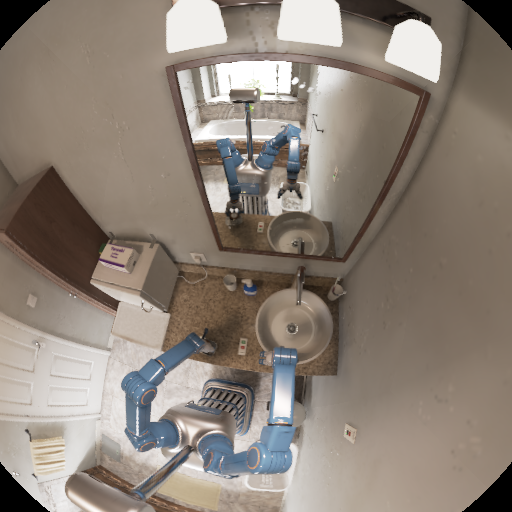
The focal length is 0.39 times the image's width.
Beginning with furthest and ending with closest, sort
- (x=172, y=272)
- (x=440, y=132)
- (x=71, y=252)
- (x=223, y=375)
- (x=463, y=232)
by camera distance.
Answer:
1. (x=223, y=375)
2. (x=172, y=272)
3. (x=71, y=252)
4. (x=440, y=132)
5. (x=463, y=232)

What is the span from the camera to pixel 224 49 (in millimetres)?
258

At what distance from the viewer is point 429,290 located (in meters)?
0.372

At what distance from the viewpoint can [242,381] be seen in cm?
160.9

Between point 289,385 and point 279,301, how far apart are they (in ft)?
2.159

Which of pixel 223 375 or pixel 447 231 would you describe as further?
pixel 223 375

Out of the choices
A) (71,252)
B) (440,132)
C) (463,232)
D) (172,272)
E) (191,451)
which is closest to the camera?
(463,232)

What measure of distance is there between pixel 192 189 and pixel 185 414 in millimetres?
986

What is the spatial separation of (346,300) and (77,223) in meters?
1.551

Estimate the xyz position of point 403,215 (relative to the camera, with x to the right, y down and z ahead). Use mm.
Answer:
(489, -134, 520)

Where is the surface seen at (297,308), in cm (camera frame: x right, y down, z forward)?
(23.7, 30.0, 108.9)

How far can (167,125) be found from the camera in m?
0.438

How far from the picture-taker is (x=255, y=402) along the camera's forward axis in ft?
4.909

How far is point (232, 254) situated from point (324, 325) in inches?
24.74

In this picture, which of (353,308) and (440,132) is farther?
(353,308)

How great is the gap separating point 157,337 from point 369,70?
1438mm

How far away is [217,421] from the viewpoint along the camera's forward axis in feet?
2.216

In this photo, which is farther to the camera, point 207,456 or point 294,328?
point 294,328

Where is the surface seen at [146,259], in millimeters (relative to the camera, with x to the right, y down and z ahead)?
(-570, 18, 924)

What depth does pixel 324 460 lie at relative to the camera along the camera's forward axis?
62.5 cm

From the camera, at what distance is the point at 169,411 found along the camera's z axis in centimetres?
68.3

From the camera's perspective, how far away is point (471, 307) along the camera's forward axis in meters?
0.218

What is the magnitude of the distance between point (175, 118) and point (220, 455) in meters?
1.099
